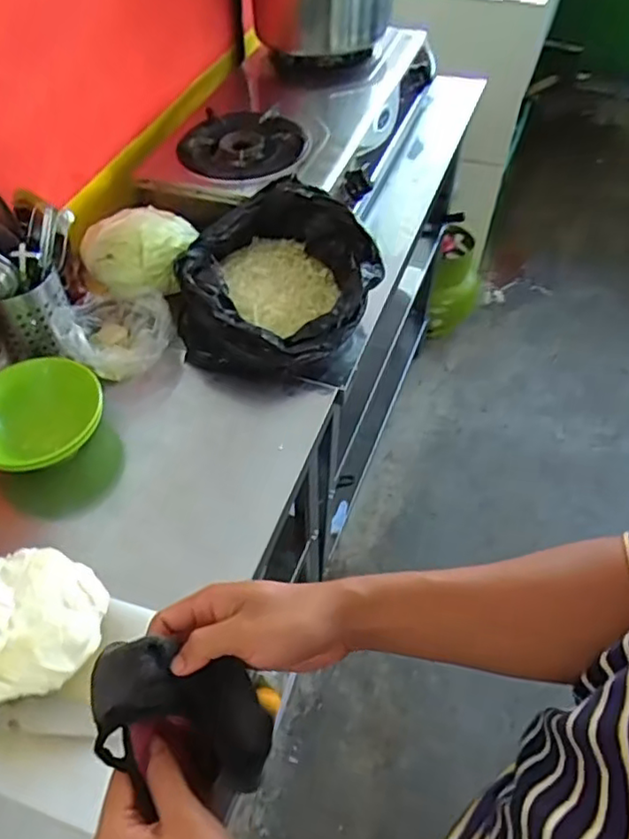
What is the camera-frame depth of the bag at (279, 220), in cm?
89.3
